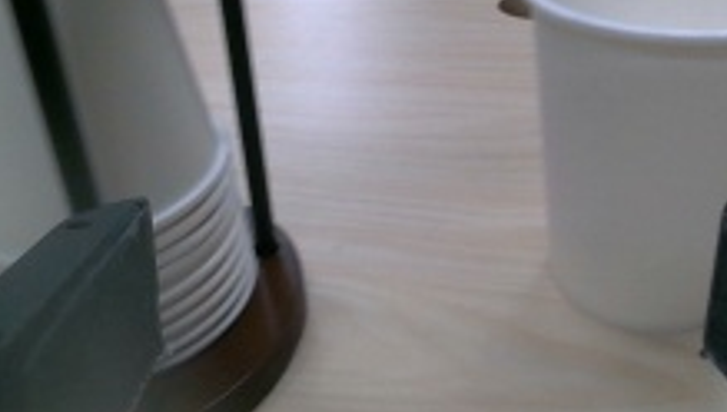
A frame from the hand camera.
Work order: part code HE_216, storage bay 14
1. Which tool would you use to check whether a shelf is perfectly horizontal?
A spirit level
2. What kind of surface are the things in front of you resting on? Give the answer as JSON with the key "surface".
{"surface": "light wood-grain tabletop"}
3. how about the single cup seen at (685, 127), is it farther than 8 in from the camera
no
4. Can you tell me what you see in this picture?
A stack of white cups stands in a holder with a brown base and dark rods on the left, and another white cup stands on its own on the right, with parts of my gripper at the edges.
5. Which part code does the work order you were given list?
HE_216
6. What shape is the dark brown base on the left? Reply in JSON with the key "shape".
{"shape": "round"}
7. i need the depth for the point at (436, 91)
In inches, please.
13.0 in.
